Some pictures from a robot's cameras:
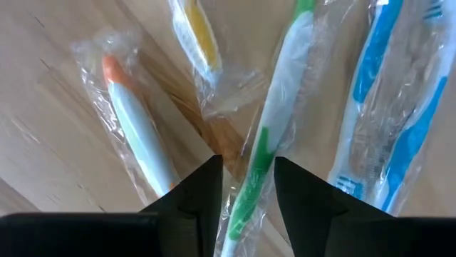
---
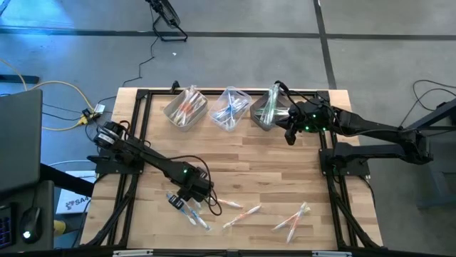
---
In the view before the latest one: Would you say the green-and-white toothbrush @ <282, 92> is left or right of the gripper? right
